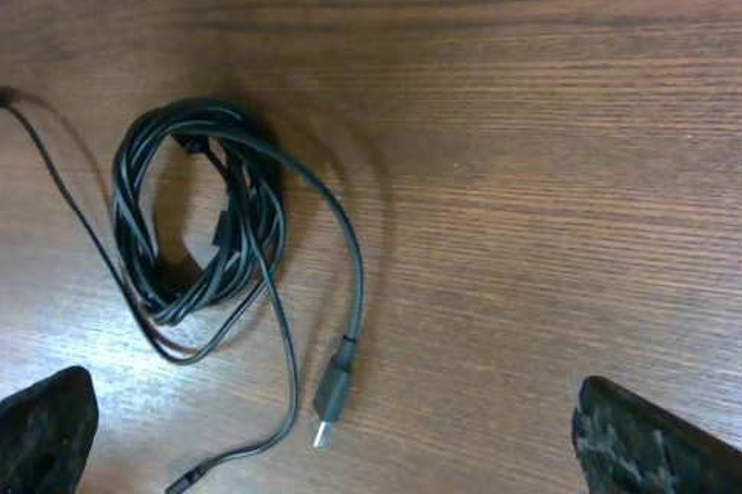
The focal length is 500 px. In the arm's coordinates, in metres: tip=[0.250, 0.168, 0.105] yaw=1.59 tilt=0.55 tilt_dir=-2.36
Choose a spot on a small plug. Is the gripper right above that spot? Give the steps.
Small plug: pixel (334, 383)
Spot straight below the gripper: (451, 292)
Error right in the picture ≈ -0.048 m
Error up in the picture ≈ -0.042 m
Picture right, in the arm's axes = (cos(yaw), sin(yaw)) = (cos(1.59), sin(1.59)) = (-0.019, 1.000)
Picture up, in the arm's axes = (-sin(yaw), cos(yaw)) = (-1.000, -0.019)
Move = error right × picture right + error up × picture up = -0.048 × (-0.019, 1.000) + (-0.042) × (-1.000, -0.019) = (0.043, -0.047) m
Target = tip + move = (0.250, 0.168) + (0.043, -0.047) = (0.293, 0.121) m
Length of the move = √(0.043² + (-0.047)²) = 0.064 m
Lined up (within 0.02 m)? 0.064 ≥ 0.02, so no
